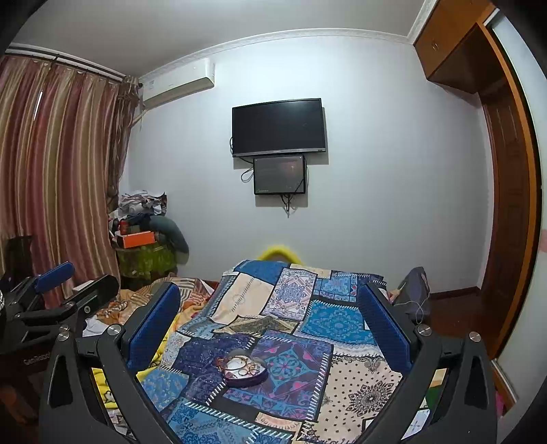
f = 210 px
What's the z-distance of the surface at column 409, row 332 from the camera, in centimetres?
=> 7.1
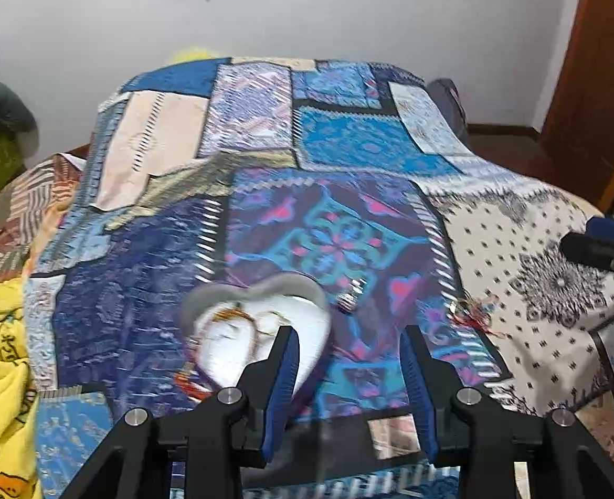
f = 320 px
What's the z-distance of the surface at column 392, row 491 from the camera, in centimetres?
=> 14.0
